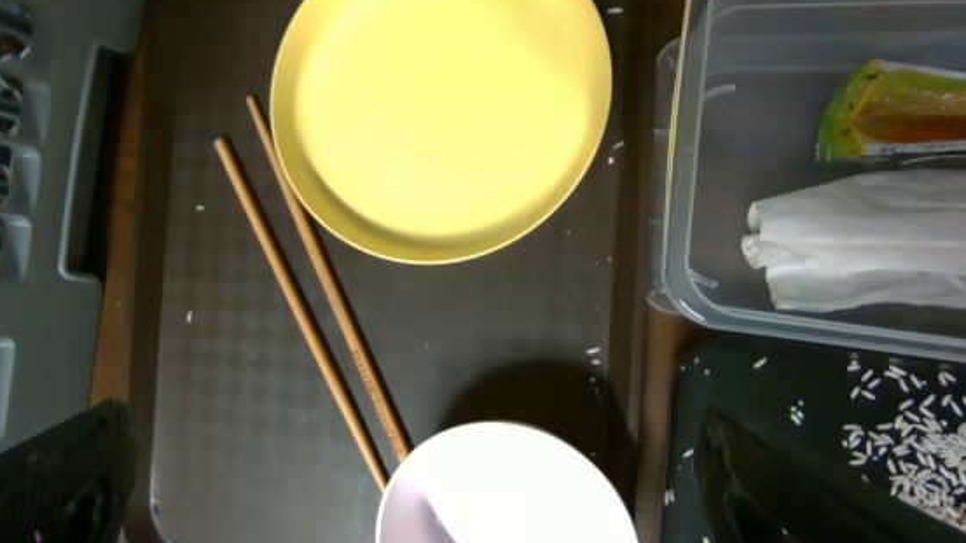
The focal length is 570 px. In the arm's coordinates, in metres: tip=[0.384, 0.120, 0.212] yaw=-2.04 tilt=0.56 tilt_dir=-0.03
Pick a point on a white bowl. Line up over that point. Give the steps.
White bowl: pixel (496, 498)
Spot straight below the gripper: (515, 339)
Offset right in the image ≈ -0.010 m
Offset up in the image ≈ -0.084 m
Image right, in the arm's axes = (cos(yaw), sin(yaw)) = (cos(-2.04), sin(-2.04)) = (-0.452, -0.892)
Image up, in the arm's axes = (-sin(yaw), cos(yaw)) = (0.892, -0.452)
Move = offset right × image right + offset up × image up = -0.010 × (-0.452, -0.892) + (-0.084) × (0.892, -0.452) = (-0.070, 0.047) m
New position = tip + move = (0.384, 0.120) + (-0.070, 0.047) = (0.314, 0.167) m
Length of the move = √((-0.070)² + 0.047²) = 0.084 m
Lined up before the move (within 0.02 m)? 0.084 ≥ 0.02, so no
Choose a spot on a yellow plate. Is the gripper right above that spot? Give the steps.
Yellow plate: pixel (442, 82)
Spot straight below the gripper: (515, 339)
Offset right in the image ≈ -0.039 m
Offset up in the image ≈ 0.142 m
Image right, in the arm's axes = (cos(yaw), sin(yaw)) = (cos(-2.04), sin(-2.04)) = (-0.452, -0.892)
Image up, in the arm's axes = (-sin(yaw), cos(yaw)) = (0.892, -0.452)
Move = offset right × image right + offset up × image up = -0.039 × (-0.452, -0.892) + 0.142 × (0.892, -0.452) = (0.144, -0.029) m
New position = tip + move = (0.384, 0.120) + (0.144, -0.029) = (0.528, 0.091) m
Length of the move = √(0.144² + (-0.029)²) = 0.147 m
Lined up (within 0.02 m)? 0.147 ≥ 0.02, so no
